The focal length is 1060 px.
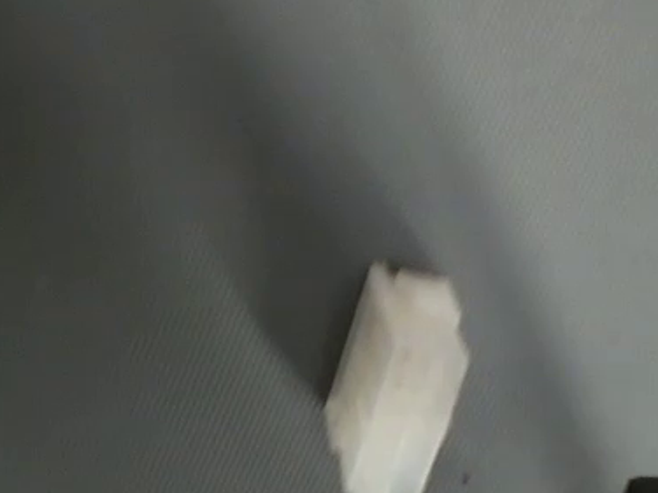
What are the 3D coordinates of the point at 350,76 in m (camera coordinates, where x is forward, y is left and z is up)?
(0.154, -0.003, 0.024)

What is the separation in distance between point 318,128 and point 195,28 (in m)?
0.02

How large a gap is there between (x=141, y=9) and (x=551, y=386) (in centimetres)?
8.6

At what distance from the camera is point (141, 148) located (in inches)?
6.13

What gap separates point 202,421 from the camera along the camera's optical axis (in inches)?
6.74

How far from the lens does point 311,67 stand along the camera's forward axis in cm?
15.4

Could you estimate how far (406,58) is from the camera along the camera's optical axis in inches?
6.05

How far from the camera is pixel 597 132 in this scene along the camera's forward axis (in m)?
0.16

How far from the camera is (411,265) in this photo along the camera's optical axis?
164 mm

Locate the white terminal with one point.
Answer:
[399, 386]

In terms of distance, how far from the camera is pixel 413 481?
0.16 metres

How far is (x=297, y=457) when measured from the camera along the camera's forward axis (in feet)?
0.57

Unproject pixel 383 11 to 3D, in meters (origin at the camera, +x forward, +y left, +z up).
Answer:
(0.152, -0.008, 0.033)

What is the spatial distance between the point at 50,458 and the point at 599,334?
0.09 metres
